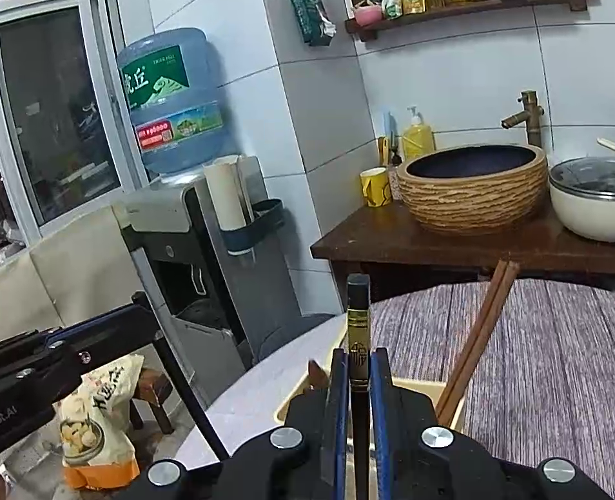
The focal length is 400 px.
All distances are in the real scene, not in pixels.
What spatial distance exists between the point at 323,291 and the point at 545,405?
2.828 feet

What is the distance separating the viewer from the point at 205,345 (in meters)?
1.212

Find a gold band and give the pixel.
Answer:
(358,331)

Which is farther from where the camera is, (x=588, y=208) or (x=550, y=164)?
(x=550, y=164)

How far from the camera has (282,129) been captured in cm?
102.6

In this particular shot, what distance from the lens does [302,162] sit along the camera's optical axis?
1.038 metres

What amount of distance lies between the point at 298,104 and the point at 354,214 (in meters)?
0.381

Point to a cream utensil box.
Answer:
[361,477]

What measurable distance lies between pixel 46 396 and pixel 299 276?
1132mm

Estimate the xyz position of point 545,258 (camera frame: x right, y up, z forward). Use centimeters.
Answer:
(46.7, -1.5, 68.5)

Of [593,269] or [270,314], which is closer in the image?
[593,269]

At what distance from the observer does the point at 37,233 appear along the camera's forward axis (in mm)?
945

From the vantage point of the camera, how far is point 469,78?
1035mm

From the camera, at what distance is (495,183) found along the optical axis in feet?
2.452

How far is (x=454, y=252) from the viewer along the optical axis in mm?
814

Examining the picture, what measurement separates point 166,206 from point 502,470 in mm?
1010

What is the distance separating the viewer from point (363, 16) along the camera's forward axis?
41.10 inches

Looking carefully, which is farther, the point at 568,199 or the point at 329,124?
the point at 329,124

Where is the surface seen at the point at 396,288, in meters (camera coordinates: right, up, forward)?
(0.255, -0.110, 1.123)
